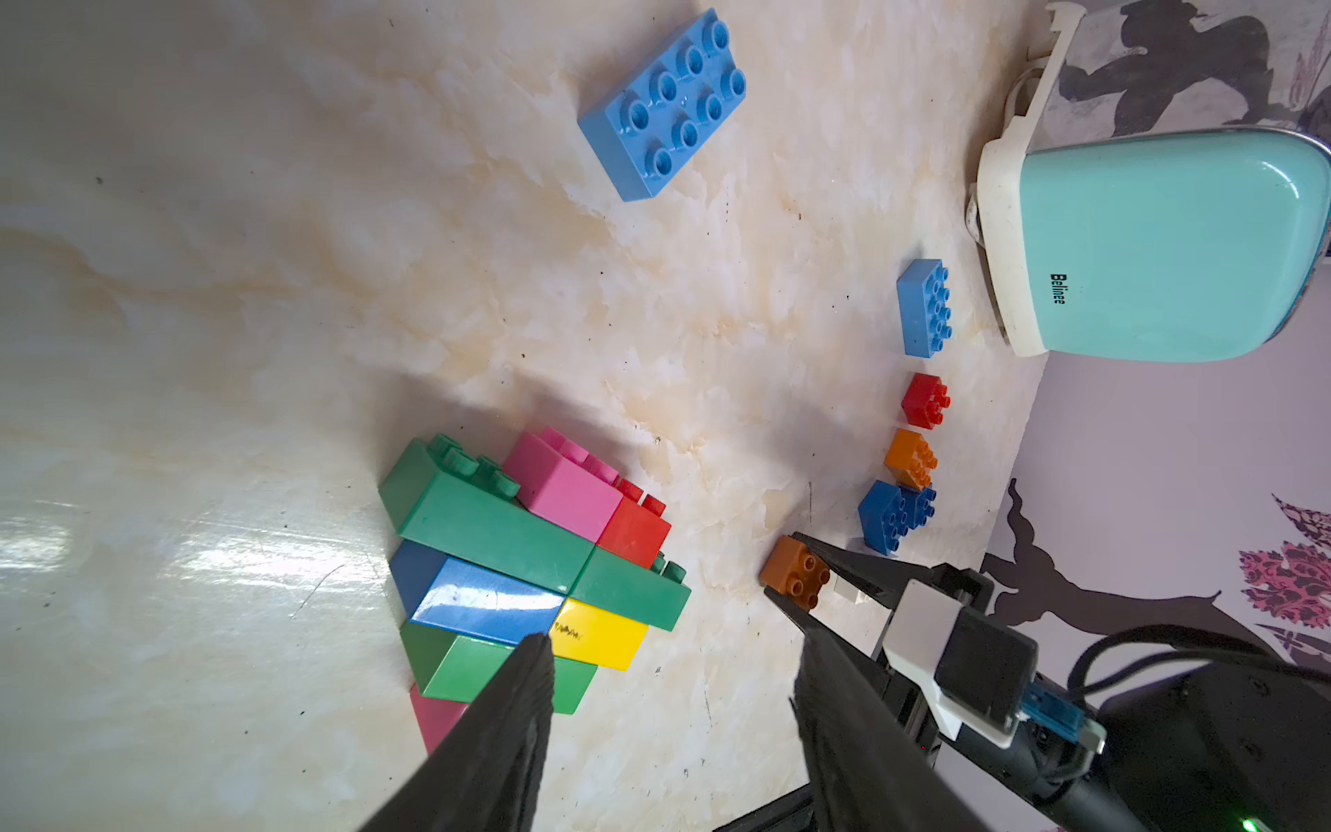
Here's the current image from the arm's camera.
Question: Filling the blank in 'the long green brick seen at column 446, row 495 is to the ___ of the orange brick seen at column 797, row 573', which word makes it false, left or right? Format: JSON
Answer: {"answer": "right"}

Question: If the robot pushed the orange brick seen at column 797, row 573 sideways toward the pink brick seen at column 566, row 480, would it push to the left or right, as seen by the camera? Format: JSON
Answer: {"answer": "left"}

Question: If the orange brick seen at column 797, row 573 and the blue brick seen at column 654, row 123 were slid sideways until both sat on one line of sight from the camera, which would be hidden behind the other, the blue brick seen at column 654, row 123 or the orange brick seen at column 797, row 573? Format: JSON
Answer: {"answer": "the orange brick"}

